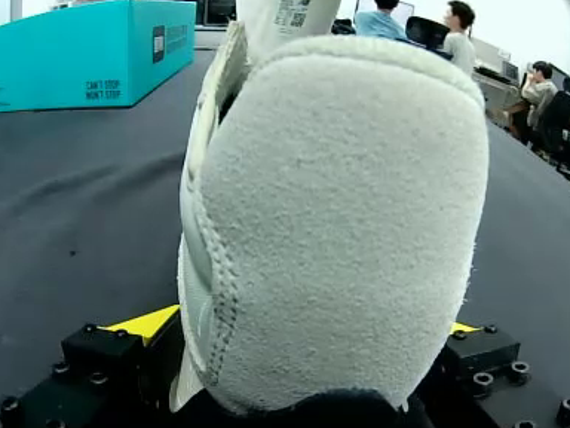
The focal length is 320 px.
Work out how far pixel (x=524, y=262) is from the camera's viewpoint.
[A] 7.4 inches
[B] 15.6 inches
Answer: [A] 7.4 inches
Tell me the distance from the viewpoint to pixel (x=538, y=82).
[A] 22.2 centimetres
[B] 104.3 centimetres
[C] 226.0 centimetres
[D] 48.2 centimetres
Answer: [C] 226.0 centimetres
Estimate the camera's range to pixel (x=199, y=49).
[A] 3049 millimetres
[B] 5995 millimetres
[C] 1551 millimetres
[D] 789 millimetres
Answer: [D] 789 millimetres
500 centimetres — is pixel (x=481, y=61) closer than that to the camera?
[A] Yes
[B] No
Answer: [A] Yes
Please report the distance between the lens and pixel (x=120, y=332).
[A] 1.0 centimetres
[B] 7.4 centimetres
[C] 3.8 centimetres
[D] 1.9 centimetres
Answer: [B] 7.4 centimetres
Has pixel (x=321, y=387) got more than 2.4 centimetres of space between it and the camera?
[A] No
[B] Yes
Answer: [B] Yes
